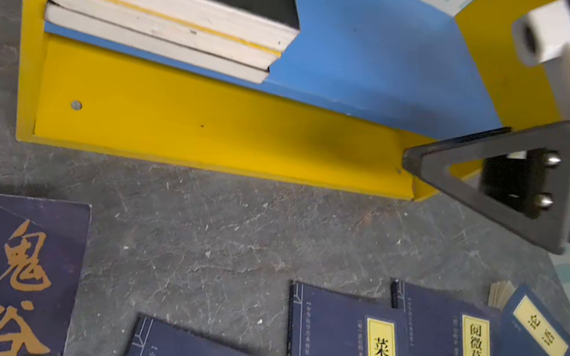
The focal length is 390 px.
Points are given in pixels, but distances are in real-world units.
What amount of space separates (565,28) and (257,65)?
0.19 m

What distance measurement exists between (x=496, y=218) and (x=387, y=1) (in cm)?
31.1

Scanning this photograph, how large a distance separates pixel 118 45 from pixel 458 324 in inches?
18.14

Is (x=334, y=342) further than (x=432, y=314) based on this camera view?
No

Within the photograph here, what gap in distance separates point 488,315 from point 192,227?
0.37m

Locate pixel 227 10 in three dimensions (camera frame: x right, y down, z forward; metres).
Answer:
(-0.035, -0.094, 0.225)

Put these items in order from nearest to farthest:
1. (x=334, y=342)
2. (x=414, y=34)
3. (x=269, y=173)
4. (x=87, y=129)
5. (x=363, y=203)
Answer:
(x=87, y=129) → (x=334, y=342) → (x=269, y=173) → (x=414, y=34) → (x=363, y=203)

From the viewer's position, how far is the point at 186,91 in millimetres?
411

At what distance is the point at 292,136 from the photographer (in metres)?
0.48

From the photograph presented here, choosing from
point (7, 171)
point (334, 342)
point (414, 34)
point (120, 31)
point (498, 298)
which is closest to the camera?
point (120, 31)

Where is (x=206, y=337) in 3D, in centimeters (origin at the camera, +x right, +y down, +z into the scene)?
(-6.9, 12.7, 33.5)

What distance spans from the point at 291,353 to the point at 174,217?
15.8 centimetres

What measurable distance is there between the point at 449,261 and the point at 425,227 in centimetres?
5.2

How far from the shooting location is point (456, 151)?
24.5 cm

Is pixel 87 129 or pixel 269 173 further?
pixel 269 173

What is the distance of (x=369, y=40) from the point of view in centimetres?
40.4

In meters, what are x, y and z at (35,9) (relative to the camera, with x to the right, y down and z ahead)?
(-0.141, -0.089, 0.200)

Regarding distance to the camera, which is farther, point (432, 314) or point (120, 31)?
point (432, 314)

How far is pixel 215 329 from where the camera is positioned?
0.34m

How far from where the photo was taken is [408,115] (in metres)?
0.39

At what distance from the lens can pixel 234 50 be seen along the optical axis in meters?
0.25

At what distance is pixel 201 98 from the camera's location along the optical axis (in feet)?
1.37

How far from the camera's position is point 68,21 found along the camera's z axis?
207 mm
